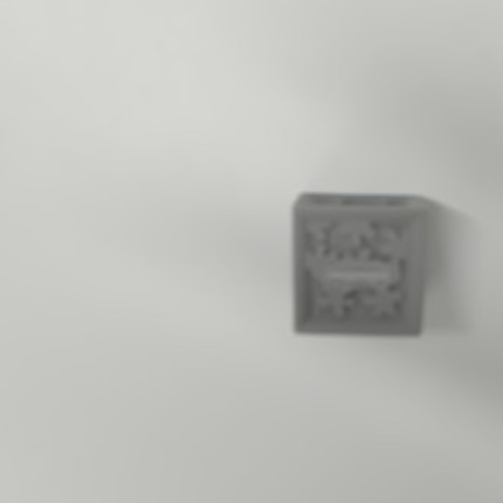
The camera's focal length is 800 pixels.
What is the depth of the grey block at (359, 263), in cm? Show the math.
Physical span ≈ 5.3 cm
Edges: (294, 261), (422, 266)
Span in the image = √((422 − 294)² + (266 − 261)²) = 128 px
Distance = focal length × physical span / span in the image = 800 × 5.3 / 128 = 33.1 cm
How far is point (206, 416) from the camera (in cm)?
40.8
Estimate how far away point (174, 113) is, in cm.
36.8
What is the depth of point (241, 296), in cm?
39.1
